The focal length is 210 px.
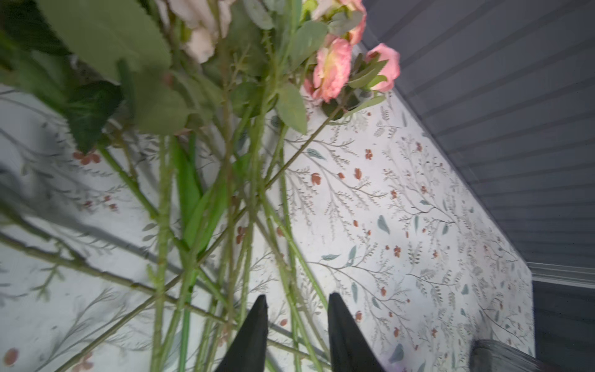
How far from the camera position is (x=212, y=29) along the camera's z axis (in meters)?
0.17

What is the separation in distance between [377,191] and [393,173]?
5.2 centimetres

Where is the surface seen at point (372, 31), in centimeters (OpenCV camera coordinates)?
(12.9, -24.9, 35.8)

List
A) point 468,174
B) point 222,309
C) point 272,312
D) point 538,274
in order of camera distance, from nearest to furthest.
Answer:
point 222,309
point 272,312
point 468,174
point 538,274

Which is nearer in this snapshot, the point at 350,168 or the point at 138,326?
the point at 138,326

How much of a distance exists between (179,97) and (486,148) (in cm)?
55.3

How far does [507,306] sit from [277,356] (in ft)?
1.98

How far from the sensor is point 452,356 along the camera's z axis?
0.34 metres

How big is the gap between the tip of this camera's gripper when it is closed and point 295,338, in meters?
0.14

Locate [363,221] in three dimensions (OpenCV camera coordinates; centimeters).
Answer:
(8.9, 4.5, 28.4)

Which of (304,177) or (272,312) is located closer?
(272,312)

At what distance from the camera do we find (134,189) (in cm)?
14.5

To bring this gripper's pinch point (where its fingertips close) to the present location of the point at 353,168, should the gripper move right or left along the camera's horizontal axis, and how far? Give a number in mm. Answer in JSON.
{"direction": "right", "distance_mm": 78}

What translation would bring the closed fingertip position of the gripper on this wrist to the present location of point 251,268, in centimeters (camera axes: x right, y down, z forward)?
(-4.3, 2.2, 10.2)

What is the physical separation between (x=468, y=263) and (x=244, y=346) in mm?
521

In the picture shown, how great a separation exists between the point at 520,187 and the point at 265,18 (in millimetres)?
620

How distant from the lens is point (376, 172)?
314 millimetres

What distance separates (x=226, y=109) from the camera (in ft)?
0.56

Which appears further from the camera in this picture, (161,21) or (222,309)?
(222,309)

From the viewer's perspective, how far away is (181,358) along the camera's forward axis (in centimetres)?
15.7

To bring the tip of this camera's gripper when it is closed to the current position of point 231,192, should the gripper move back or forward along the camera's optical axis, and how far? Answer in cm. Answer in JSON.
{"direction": "forward", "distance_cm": 7.9}

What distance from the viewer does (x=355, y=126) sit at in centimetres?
30.5

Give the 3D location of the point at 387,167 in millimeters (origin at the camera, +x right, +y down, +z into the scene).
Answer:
(141, -28, 330)

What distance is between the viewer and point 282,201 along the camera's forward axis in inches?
8.78

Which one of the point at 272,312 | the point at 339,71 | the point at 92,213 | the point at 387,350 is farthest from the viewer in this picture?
the point at 387,350

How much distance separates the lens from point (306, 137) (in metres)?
0.25

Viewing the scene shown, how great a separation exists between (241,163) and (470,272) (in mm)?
501
